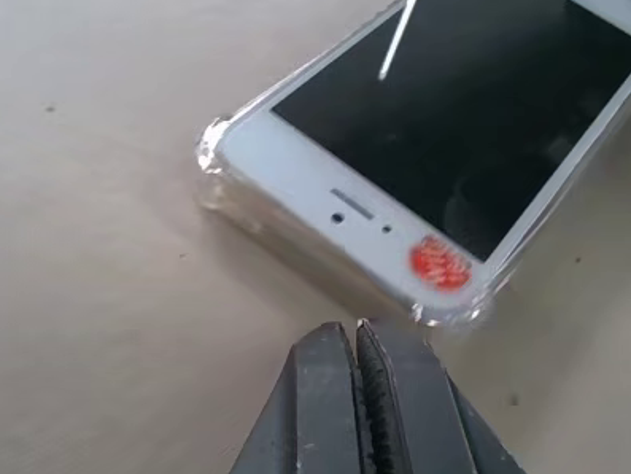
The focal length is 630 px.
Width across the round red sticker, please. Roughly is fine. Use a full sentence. Edge to edge, the round red sticker spans 11 millimetres.
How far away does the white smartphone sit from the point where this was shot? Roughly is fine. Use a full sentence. The scene depth at the white smartphone is 127 millimetres.
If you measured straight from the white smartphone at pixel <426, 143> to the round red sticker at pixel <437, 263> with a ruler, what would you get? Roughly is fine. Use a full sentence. The real-world distance between the white smartphone at pixel <426, 143> and the round red sticker at pixel <437, 263> is approximately 28 millimetres.
